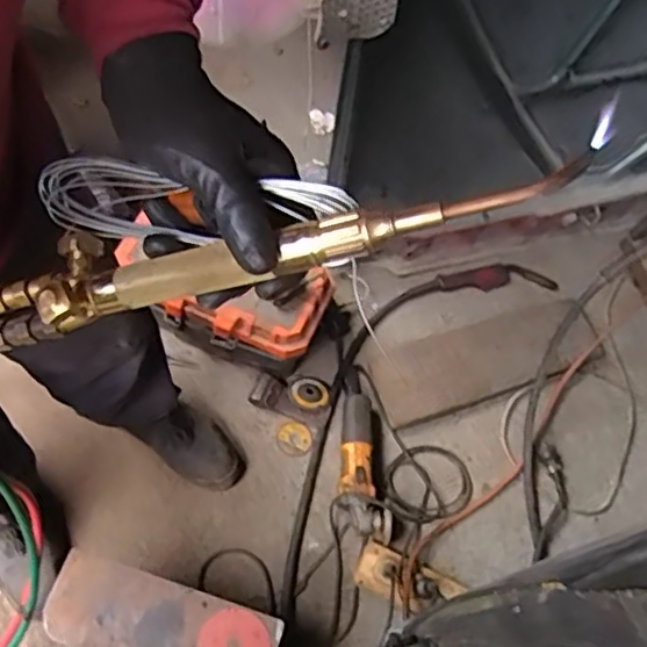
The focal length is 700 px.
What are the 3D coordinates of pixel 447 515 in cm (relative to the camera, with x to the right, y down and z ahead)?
(24.0, 37.2, 136.1)

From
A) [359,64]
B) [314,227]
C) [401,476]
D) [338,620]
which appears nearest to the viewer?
[314,227]

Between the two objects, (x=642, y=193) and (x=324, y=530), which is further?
(x=642, y=193)

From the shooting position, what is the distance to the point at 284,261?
1.324 feet

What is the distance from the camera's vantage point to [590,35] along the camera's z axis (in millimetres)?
1263

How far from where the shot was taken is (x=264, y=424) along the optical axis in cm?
139.0

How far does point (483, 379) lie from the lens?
1.47m

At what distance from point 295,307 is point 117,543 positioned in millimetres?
541

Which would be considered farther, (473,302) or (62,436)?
(473,302)

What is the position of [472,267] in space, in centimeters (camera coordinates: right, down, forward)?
(33.2, -12.3, 162.5)

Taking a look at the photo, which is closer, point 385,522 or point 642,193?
point 385,522

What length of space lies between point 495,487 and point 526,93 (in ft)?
2.42

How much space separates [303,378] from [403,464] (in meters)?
0.26

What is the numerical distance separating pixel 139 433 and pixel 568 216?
1058mm

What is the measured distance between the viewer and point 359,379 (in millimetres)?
1451

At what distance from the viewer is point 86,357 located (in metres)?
0.87

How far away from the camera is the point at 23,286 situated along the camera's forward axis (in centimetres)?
45.7

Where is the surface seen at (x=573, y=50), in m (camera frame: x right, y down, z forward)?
(0.426, -0.466, 1.279)

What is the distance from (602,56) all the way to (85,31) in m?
1.14

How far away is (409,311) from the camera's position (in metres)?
1.56

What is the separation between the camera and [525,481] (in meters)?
1.40

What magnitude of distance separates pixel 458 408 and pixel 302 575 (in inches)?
17.95

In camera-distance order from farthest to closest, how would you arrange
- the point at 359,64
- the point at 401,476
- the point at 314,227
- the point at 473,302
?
the point at 473,302, the point at 401,476, the point at 359,64, the point at 314,227
